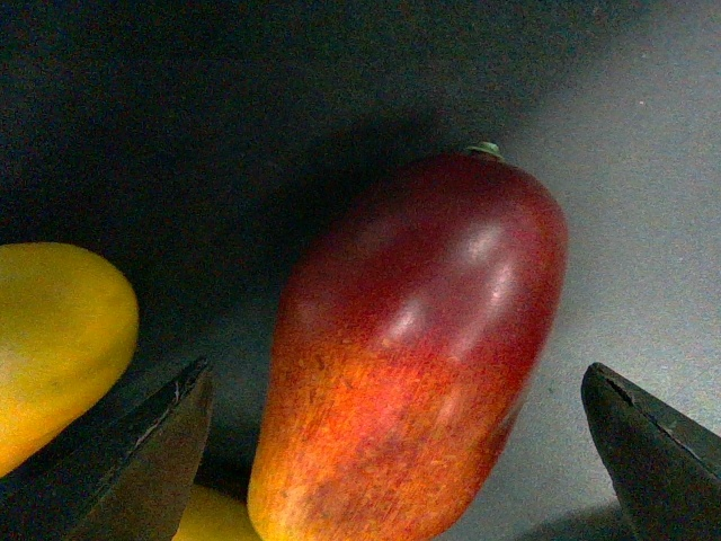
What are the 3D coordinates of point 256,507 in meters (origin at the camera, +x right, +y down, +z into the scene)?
(-0.026, 0.058, 0.111)

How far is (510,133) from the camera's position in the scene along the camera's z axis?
0.128 m

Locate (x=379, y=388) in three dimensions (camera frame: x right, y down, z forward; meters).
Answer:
(0.004, 0.023, 0.090)

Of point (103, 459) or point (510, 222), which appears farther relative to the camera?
point (510, 222)

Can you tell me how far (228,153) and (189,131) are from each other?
15mm

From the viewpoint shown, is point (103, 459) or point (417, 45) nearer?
point (103, 459)

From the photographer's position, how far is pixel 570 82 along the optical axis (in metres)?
0.123

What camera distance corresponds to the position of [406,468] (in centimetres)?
9.3

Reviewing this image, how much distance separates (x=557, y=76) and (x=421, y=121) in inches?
1.52

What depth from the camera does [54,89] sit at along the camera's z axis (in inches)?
5.93

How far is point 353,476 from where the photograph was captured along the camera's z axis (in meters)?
0.095

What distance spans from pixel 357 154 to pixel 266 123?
0.101 feet

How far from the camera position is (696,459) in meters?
0.070

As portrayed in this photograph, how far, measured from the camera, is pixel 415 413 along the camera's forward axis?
9.0 cm

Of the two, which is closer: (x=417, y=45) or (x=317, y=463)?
(x=317, y=463)

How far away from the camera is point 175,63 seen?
142mm

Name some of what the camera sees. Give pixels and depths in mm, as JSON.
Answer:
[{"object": "mango", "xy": [417, 339], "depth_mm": 88}]

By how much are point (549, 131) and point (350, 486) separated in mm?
107
